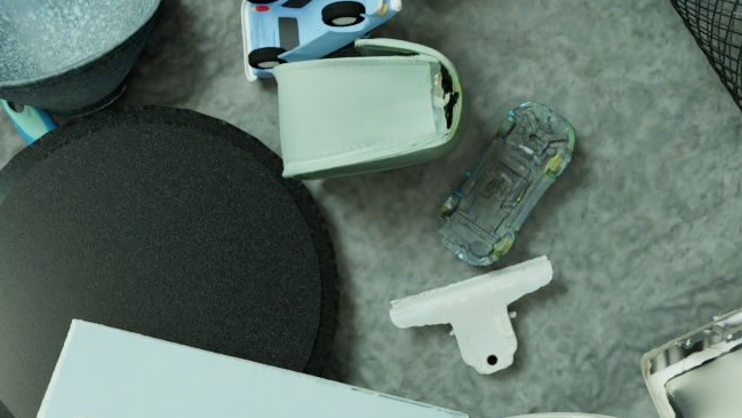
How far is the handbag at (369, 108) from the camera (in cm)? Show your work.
Opposite edges: (278, 108), (467, 108)
Real span ≈ 10.8 cm
Apparent span = 467 − 278 = 189 px
Focal length ≈ 1050 px
Depth = focal length × real span / apparent span = 1050 × 10.8 / 189 = 60.0 cm
